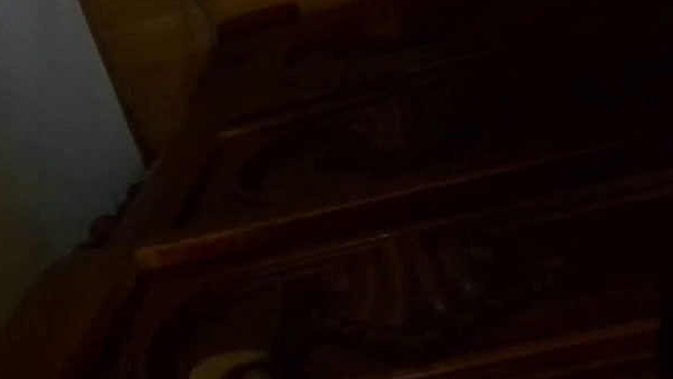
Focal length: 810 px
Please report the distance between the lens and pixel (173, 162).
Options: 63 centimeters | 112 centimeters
63 centimeters
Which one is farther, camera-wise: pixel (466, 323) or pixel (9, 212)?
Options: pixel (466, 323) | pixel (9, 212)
pixel (9, 212)
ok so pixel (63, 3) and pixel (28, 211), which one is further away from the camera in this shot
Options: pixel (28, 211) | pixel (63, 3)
pixel (63, 3)
